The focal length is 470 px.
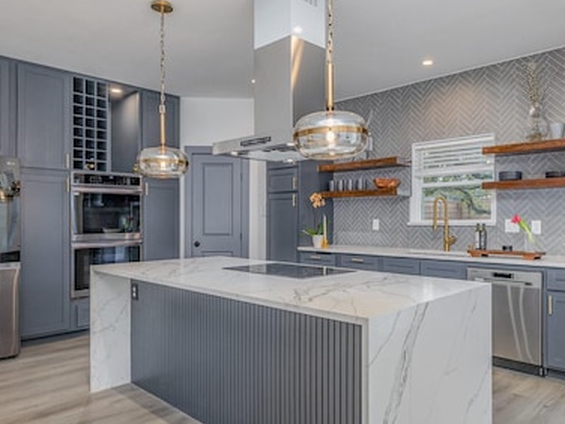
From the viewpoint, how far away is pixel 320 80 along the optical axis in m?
3.11

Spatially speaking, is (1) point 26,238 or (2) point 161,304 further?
(1) point 26,238

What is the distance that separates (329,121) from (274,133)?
0.93m

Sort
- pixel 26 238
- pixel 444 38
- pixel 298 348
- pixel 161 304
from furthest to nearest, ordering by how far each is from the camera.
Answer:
1. pixel 26 238
2. pixel 444 38
3. pixel 161 304
4. pixel 298 348

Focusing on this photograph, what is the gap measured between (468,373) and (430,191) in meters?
2.99

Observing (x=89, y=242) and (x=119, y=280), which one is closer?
(x=119, y=280)

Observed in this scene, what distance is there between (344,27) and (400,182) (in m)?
1.90

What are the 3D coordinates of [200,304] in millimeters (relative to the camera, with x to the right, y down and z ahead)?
(-483, 555, 2812)

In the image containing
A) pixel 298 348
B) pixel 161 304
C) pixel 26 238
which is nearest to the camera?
pixel 298 348

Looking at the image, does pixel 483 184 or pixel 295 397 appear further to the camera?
pixel 483 184

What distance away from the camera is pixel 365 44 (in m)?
3.97

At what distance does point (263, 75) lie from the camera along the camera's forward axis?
3.12 metres

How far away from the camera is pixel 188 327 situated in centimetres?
293

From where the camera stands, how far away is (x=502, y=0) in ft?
10.2

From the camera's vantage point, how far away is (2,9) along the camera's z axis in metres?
3.53

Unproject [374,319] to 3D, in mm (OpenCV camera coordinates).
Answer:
(323, 375, 1591)

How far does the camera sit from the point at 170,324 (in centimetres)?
311

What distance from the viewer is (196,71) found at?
488 cm

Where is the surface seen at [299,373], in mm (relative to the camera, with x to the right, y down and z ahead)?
(84, 759, 2161)

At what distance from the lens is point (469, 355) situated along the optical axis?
214cm

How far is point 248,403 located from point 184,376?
667mm

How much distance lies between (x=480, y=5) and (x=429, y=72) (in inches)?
58.0

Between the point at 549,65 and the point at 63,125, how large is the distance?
4626mm
